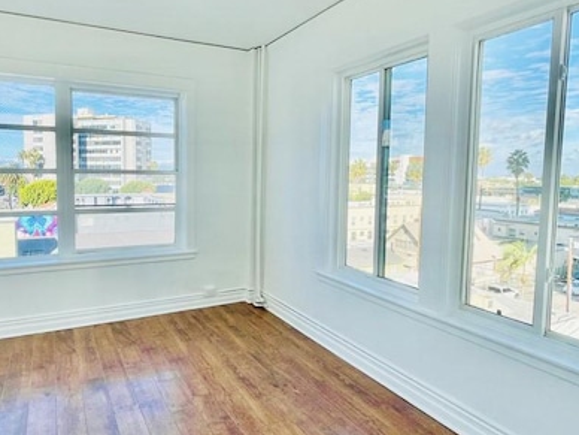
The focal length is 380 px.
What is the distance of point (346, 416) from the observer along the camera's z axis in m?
2.24

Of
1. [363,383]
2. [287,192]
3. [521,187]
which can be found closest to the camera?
[521,187]

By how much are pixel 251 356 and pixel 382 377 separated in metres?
0.90

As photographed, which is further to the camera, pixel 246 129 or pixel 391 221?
pixel 246 129

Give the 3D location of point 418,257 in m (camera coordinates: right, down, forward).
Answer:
(0.75, 0.23, 2.46)

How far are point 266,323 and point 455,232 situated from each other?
1.90 metres

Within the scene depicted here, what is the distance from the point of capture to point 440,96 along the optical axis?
2224mm

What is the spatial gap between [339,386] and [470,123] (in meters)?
1.74

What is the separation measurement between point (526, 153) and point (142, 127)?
290 cm

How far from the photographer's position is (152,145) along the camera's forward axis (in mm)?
3441

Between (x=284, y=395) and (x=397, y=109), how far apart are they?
1.96 metres

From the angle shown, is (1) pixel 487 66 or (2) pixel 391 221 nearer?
(1) pixel 487 66

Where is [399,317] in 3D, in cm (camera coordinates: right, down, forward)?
(65, 61, 253)

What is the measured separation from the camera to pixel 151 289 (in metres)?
3.50

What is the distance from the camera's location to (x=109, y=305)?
330 cm

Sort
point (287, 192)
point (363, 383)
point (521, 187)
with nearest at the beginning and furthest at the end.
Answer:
point (521, 187) → point (363, 383) → point (287, 192)

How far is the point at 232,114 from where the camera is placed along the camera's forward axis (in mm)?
3737

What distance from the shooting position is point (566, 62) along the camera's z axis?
6.03 ft

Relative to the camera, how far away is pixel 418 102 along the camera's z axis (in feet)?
8.19

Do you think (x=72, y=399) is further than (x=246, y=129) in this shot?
No

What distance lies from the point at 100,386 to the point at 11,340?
3.80ft

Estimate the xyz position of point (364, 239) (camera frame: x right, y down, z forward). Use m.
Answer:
(0.53, 0.16, 2.93)

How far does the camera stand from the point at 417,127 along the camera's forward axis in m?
2.50
